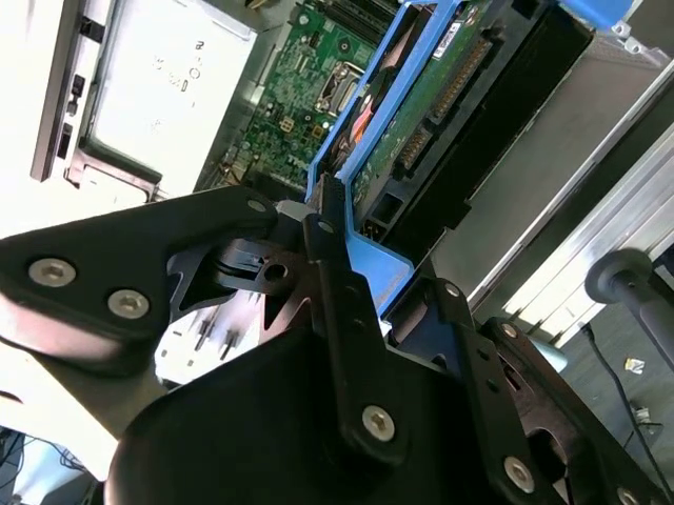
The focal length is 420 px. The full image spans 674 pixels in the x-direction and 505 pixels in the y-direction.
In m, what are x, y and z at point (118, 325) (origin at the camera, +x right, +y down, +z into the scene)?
(-0.034, 0.012, 0.065)

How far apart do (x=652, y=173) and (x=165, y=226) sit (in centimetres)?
55.3

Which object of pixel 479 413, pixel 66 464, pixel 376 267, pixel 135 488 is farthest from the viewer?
pixel 66 464

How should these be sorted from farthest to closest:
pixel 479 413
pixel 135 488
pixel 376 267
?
pixel 376 267
pixel 479 413
pixel 135 488

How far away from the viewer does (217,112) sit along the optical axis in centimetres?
27.6

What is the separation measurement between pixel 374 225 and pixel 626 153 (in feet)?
0.766

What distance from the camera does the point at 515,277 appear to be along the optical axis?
32.7 centimetres

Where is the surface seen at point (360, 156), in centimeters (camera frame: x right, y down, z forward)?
(1.0, -3.6, 16.0)

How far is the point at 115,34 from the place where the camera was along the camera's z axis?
0.251 m

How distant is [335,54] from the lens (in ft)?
1.270

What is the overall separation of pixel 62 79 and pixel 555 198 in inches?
13.27

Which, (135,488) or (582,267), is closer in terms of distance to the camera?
(135,488)

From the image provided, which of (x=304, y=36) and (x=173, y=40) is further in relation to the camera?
(x=304, y=36)

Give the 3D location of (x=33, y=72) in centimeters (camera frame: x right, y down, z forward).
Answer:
(-18.5, -10.9, 25.3)

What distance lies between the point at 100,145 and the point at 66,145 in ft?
0.066

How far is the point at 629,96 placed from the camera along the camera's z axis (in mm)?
281

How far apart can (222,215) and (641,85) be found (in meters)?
0.308

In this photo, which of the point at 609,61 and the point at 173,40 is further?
the point at 609,61

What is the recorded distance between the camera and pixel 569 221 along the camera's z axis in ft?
0.992

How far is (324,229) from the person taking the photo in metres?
0.118

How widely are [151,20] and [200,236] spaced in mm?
222

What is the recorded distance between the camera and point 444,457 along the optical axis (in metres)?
0.074

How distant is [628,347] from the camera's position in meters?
1.690
